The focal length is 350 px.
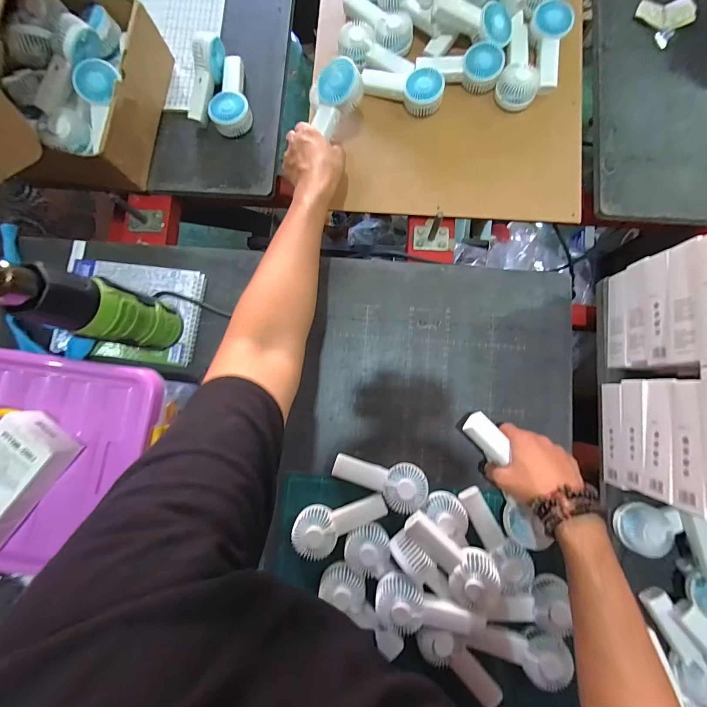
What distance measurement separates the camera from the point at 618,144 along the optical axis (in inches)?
22.27

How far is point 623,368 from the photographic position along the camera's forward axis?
0.497m

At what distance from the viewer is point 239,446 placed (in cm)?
23.5

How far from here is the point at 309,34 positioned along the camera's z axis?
612 mm

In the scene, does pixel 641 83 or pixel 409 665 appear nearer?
pixel 409 665

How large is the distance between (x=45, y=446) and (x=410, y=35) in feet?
2.602

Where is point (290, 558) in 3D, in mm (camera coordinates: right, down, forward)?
(-92, 302, 521)

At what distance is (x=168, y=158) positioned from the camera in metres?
0.610

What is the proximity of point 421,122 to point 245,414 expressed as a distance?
1.976 feet

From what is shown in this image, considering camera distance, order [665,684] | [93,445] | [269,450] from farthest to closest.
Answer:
[93,445], [665,684], [269,450]

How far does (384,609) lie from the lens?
45.2 cm

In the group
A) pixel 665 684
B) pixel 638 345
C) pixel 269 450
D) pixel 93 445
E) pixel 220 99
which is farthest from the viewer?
pixel 220 99

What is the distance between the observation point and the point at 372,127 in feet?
1.940

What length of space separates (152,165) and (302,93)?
11.61 inches

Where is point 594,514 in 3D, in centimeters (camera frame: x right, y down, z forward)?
(24.9, 16.6, 35.4)

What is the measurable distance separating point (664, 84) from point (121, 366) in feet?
3.148

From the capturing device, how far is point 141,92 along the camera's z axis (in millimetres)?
561

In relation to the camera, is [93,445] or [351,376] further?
[351,376]

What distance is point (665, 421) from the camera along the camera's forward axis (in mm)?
409

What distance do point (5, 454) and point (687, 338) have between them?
0.755 m

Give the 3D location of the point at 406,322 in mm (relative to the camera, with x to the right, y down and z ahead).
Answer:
(86, -50, 551)

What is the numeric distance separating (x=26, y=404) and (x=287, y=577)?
40.2 centimetres

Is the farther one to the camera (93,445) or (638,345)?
(638,345)
